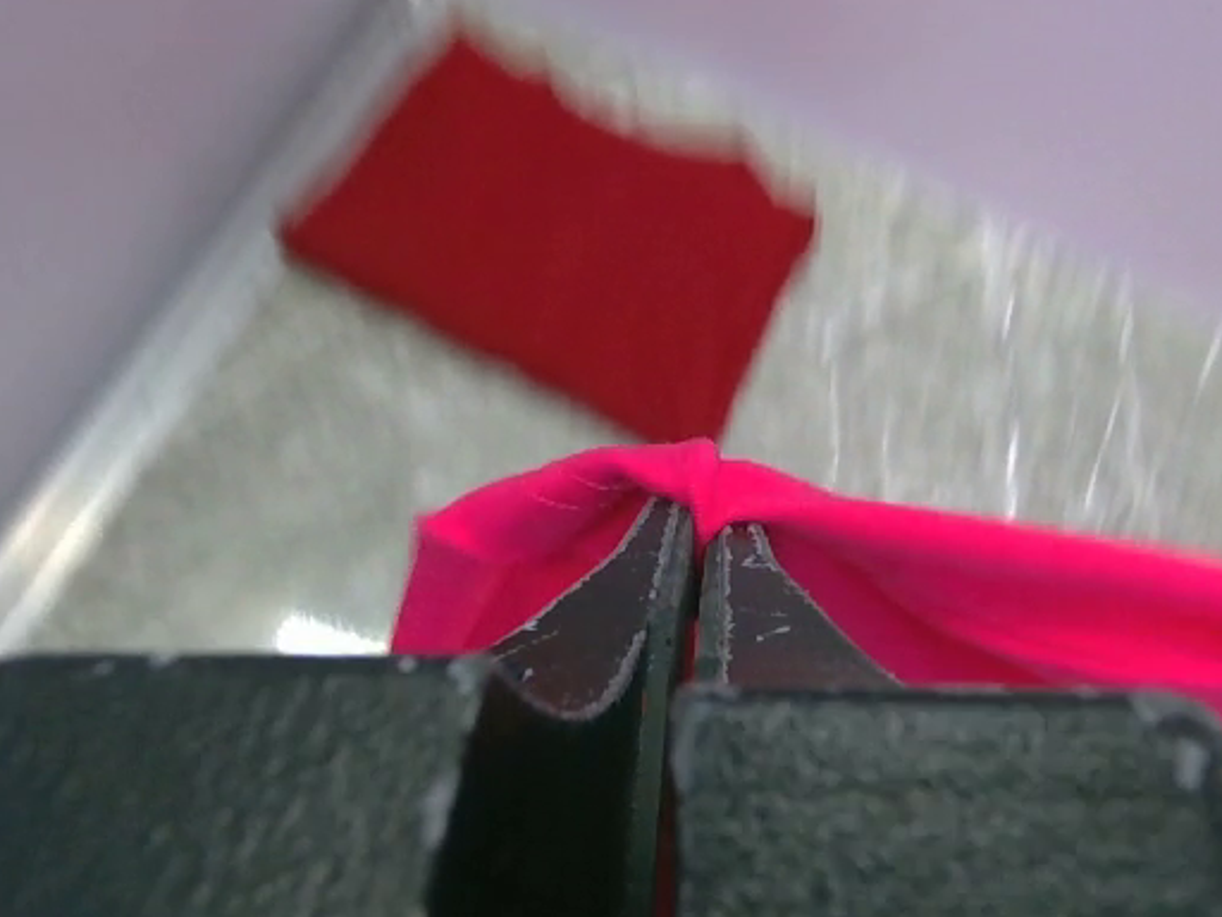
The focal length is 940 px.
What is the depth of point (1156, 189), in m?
0.65
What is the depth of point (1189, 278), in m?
0.71
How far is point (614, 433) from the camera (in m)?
0.54
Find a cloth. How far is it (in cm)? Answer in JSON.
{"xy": [605, 261], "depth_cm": 56.0}
